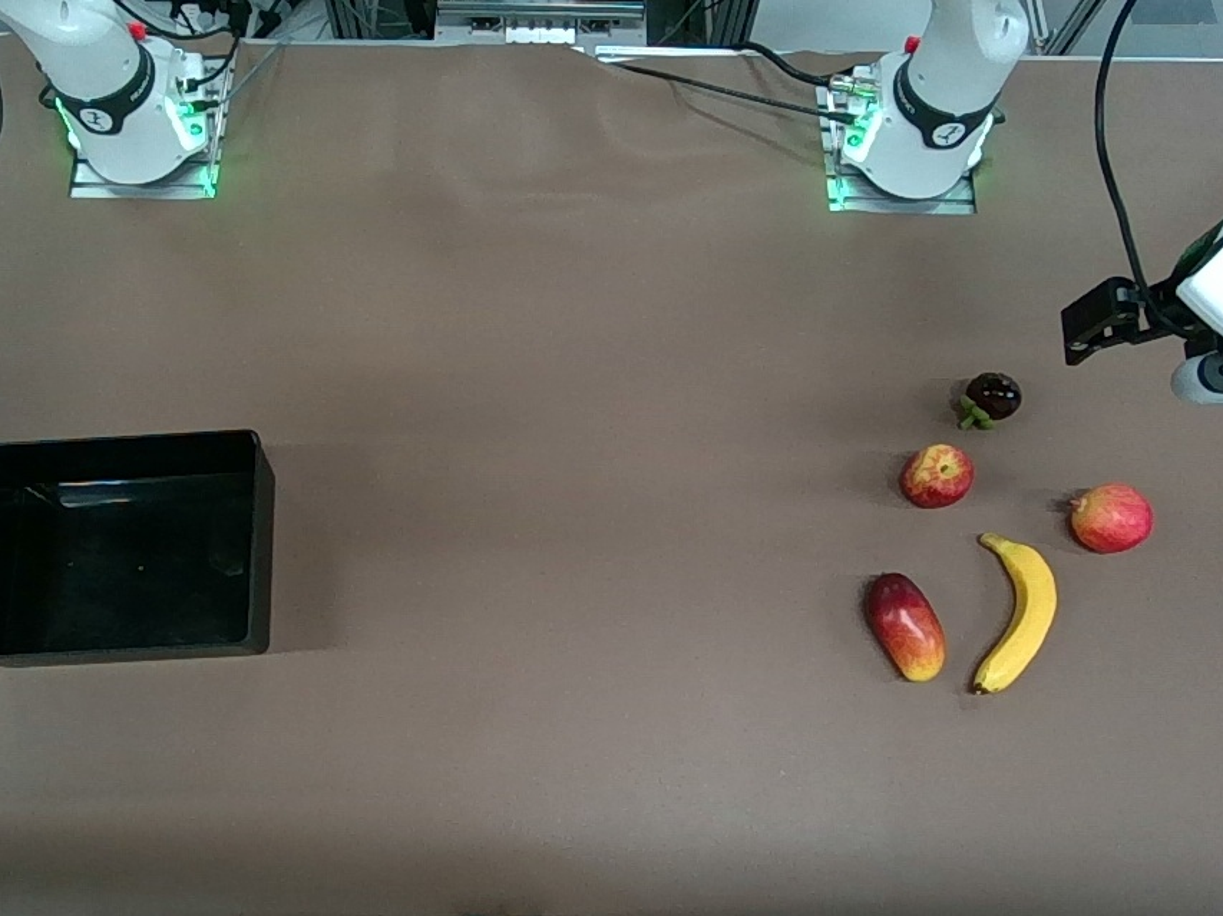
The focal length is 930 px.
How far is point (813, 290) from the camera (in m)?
1.21
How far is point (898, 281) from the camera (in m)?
1.21
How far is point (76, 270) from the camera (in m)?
1.22
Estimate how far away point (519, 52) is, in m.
1.32
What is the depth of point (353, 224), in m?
1.25
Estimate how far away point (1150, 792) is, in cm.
101.4
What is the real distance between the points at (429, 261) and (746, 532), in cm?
53.7
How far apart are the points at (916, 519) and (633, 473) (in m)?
0.34
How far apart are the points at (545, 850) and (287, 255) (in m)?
0.81
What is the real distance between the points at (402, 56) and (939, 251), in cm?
78.4
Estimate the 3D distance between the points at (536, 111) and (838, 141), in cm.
41.6
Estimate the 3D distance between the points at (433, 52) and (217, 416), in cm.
61.5
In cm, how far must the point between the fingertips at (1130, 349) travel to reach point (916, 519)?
41.3
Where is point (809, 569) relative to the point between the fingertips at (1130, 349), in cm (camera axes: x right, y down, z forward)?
-13.2, 19.1, 37.0
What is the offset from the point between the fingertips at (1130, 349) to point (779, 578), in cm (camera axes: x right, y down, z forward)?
-16.8, 20.1, 36.7
